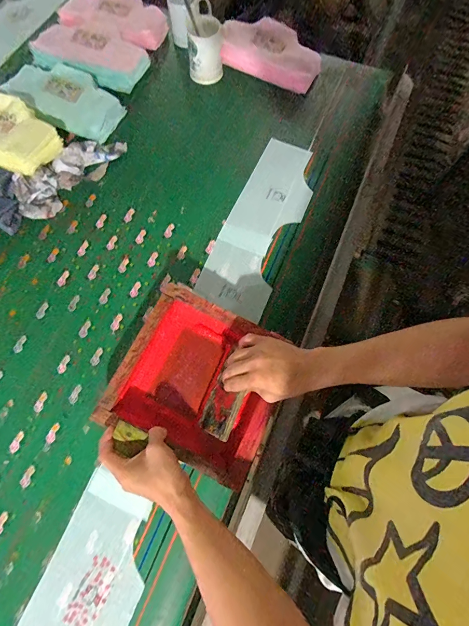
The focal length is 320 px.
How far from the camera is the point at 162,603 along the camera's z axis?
1.651 ft

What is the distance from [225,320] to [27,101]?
0.739 metres

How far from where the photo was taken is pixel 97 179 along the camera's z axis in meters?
0.726

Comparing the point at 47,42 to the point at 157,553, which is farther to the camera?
the point at 47,42

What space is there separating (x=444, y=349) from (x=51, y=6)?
1306 mm

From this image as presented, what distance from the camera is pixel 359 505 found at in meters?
0.361

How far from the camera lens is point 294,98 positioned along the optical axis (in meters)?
0.826

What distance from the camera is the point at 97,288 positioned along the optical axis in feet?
2.143

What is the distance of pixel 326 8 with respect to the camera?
1.560m

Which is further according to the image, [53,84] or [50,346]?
[53,84]

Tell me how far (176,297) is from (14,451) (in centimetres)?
39.5

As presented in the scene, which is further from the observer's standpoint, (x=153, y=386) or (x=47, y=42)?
(x=47, y=42)

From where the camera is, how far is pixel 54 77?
768 mm

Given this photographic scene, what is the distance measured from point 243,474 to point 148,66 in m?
0.974

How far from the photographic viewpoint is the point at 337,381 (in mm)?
445

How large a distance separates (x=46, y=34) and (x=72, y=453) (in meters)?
0.998

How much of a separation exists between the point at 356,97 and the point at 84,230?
2.491 feet

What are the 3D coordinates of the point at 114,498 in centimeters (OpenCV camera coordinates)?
(-20.2, 31.3, 53.6)

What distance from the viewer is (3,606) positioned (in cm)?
49.3

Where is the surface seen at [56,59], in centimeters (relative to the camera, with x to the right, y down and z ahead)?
(-45.3, -64.5, 80.7)

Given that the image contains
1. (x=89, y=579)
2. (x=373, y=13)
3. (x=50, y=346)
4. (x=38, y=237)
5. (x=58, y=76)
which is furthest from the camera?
(x=373, y=13)

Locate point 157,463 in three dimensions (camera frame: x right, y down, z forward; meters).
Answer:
(-0.103, 0.203, 0.427)

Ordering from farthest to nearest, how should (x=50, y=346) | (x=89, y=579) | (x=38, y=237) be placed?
(x=38, y=237)
(x=50, y=346)
(x=89, y=579)
